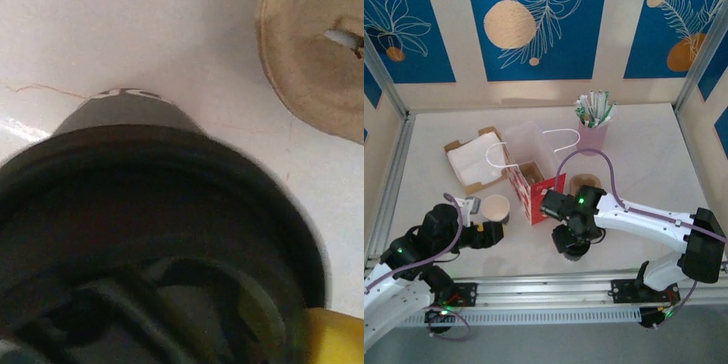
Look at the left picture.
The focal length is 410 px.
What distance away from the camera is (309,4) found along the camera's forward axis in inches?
6.42

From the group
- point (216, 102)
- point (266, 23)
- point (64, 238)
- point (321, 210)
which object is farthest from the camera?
point (321, 210)

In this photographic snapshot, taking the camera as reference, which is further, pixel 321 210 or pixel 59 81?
pixel 321 210

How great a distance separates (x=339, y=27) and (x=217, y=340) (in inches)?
5.47

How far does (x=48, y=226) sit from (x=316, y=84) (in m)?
0.098

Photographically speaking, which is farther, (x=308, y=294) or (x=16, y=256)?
(x=308, y=294)

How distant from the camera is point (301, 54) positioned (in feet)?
0.457

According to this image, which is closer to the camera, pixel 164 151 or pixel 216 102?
pixel 164 151

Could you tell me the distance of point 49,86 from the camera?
17.4cm

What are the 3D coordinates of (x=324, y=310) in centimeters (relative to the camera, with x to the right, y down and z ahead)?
(3.0, 2.7, 9.2)

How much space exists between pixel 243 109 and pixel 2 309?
5.75 inches

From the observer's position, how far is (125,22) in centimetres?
16.8

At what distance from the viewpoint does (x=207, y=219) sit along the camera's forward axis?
3.00 inches

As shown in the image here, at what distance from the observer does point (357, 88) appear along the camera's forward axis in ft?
0.468

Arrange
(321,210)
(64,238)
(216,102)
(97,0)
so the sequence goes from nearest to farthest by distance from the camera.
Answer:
1. (64,238)
2. (97,0)
3. (216,102)
4. (321,210)

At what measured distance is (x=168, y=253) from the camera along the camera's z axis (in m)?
0.070

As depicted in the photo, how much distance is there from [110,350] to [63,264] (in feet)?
0.062

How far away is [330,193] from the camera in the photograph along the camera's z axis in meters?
0.216

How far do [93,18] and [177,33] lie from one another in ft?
0.117

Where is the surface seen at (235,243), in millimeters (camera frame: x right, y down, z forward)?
(9, 11, 75)

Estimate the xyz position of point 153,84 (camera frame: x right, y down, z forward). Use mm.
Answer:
(-13, -43, 180)

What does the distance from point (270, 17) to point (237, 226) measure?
0.075m

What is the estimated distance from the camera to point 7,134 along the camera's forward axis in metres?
0.180
